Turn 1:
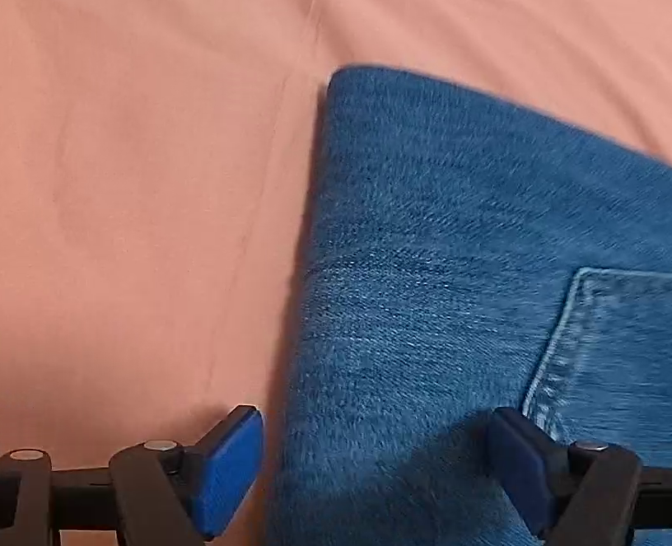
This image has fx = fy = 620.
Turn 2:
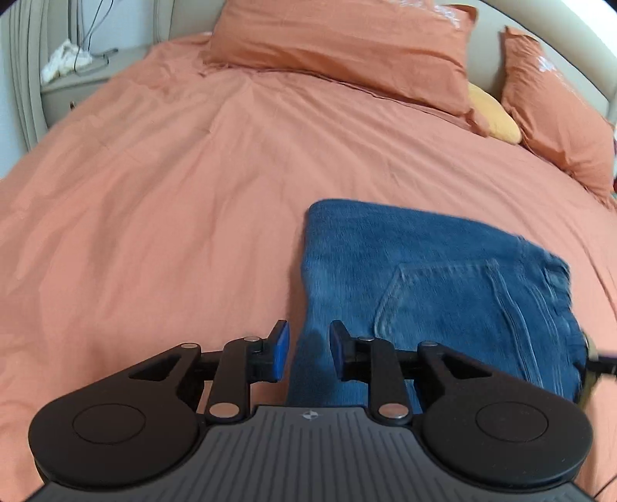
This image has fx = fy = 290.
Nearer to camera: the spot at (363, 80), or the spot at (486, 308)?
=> the spot at (486, 308)
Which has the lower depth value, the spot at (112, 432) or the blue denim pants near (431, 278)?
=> the spot at (112, 432)
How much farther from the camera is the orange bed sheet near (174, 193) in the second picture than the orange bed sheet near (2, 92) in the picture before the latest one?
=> 3.6 inches
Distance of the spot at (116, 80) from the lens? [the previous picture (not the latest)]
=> roughly 7.7 inches
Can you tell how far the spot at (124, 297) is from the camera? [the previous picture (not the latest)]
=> roughly 6.5 inches
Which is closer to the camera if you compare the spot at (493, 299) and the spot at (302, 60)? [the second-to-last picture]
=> the spot at (493, 299)
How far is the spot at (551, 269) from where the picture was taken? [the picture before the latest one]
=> roughly 7.7 inches
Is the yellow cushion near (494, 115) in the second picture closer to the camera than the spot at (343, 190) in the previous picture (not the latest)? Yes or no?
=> no
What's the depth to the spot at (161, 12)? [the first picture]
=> roughly 8.6 inches
